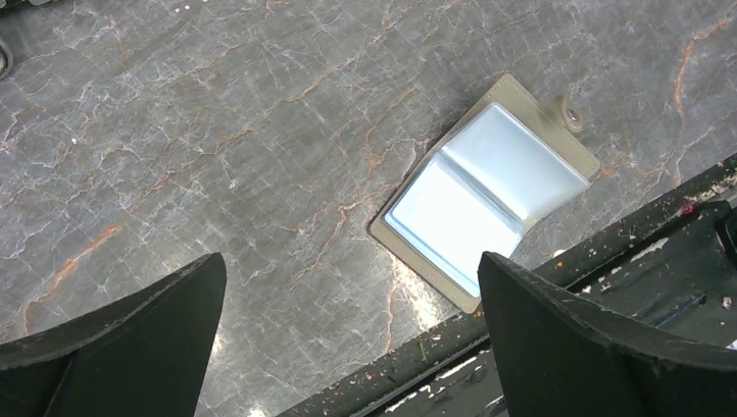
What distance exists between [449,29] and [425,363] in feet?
0.877

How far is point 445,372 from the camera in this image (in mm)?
336

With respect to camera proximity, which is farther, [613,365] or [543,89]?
[543,89]

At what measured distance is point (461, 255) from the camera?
334 mm

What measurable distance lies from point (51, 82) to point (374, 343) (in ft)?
0.935

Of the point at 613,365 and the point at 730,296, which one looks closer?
the point at 613,365

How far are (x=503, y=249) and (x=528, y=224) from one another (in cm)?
3.2

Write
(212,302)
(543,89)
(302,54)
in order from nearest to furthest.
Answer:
(212,302)
(302,54)
(543,89)

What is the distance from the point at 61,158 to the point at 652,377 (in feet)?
1.093

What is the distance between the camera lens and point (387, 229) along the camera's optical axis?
1.083ft

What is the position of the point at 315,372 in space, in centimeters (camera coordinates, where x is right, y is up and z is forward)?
(-3.8, -11.7, 31.3)

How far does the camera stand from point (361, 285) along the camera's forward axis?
1.070ft

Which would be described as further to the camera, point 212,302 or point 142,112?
point 142,112

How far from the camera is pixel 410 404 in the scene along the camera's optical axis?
0.328 metres

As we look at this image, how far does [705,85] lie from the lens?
41.8cm

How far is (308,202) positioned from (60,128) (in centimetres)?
17.1

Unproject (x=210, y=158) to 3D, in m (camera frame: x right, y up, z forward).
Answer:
(-0.111, 0.035, 0.307)

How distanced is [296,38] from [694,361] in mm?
321

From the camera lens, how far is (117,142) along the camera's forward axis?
11.55 inches

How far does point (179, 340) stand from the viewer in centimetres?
10.8

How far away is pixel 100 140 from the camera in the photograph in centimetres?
29.1

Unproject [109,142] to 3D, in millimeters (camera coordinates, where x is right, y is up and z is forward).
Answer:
(-175, 45, 292)

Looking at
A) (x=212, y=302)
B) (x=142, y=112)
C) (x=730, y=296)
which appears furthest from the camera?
(x=730, y=296)
